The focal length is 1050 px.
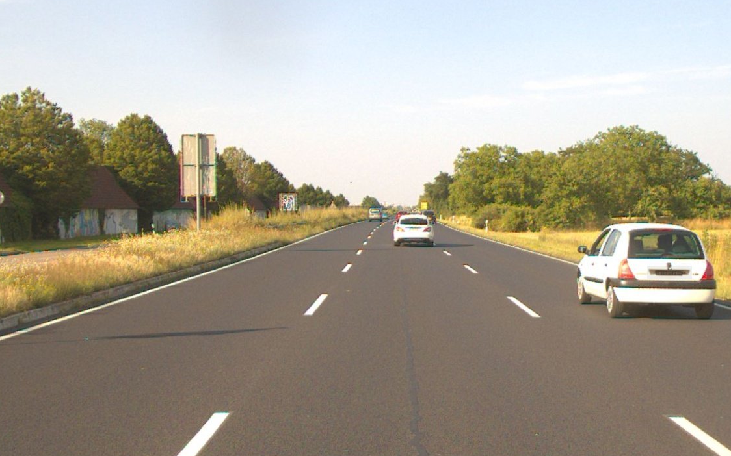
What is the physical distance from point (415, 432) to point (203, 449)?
4.90 feet

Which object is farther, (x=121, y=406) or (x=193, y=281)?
(x=193, y=281)

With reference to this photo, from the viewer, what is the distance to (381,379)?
32.8 feet

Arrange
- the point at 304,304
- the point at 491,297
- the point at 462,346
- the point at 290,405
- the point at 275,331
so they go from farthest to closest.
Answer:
the point at 491,297 > the point at 304,304 > the point at 275,331 > the point at 462,346 > the point at 290,405

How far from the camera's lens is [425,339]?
43.2ft

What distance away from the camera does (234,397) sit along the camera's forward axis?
8.88 m

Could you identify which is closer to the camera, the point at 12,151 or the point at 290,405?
the point at 290,405

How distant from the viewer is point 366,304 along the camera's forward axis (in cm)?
1799

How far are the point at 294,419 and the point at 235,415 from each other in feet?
1.71

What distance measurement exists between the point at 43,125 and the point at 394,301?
6657cm

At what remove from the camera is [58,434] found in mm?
7525

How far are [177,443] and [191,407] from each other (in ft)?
4.06

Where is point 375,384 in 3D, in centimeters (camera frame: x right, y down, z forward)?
(9, 136, 962)

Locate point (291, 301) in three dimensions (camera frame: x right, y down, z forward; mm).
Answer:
(-1320, 1248, 18787)

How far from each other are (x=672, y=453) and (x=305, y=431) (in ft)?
8.37

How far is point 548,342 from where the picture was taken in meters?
12.8

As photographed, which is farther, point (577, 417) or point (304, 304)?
point (304, 304)

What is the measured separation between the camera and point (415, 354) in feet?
38.0

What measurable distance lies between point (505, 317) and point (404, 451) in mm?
9122

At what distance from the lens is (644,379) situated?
9916 mm

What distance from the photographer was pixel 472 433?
7442 millimetres

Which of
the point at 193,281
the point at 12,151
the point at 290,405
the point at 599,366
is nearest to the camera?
the point at 290,405

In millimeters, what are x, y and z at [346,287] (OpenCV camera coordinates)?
(-382, 1195, 22335)
